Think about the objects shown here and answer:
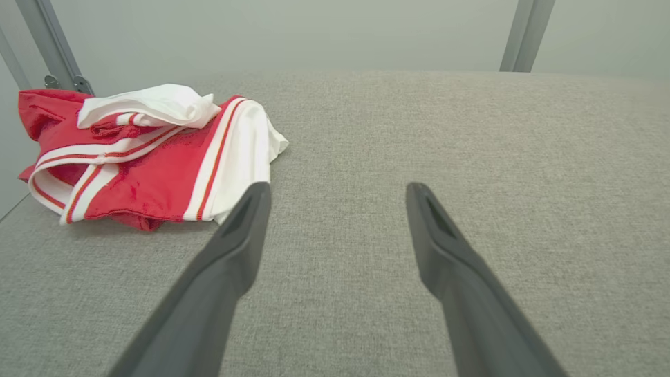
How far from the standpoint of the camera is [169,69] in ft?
2.503

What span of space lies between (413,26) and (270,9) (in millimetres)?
297

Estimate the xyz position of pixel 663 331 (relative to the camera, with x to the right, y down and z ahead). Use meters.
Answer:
(0.171, 0.075, 0.173)

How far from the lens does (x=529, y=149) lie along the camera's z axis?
0.281 meters

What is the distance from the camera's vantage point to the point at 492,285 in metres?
0.070

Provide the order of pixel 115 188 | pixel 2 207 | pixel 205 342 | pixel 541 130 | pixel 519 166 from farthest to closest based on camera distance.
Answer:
pixel 2 207 > pixel 541 130 > pixel 519 166 > pixel 115 188 > pixel 205 342

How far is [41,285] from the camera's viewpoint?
200 mm

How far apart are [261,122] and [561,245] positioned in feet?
0.741

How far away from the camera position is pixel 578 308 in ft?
0.599

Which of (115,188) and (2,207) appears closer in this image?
(115,188)

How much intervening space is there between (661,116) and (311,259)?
0.379m

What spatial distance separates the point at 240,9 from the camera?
672mm

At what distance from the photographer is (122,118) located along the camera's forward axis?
0.780 ft

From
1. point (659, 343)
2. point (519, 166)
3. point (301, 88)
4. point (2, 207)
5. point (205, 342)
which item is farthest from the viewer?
point (2, 207)

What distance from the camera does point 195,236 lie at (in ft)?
0.726

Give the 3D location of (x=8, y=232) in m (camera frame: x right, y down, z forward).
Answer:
(-0.247, 0.033, 0.243)

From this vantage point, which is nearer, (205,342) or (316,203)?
(205,342)

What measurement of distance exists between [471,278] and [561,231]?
185 millimetres

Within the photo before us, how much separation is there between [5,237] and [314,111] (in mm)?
273

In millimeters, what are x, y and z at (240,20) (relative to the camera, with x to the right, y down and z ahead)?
(-197, -353, 686)

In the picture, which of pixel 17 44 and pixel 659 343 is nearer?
pixel 659 343

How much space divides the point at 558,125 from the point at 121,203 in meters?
0.363

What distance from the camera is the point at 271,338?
17.6cm
